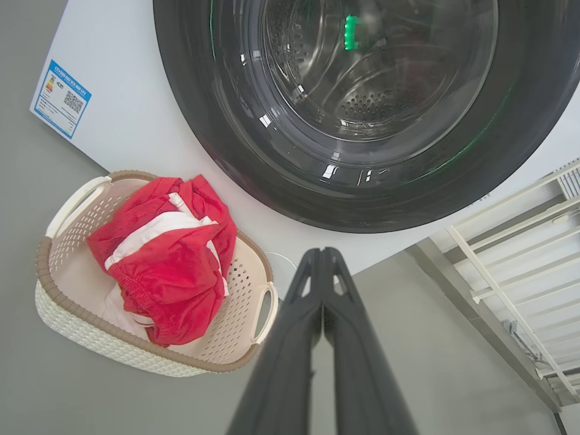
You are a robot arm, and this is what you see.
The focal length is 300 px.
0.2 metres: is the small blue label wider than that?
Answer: no
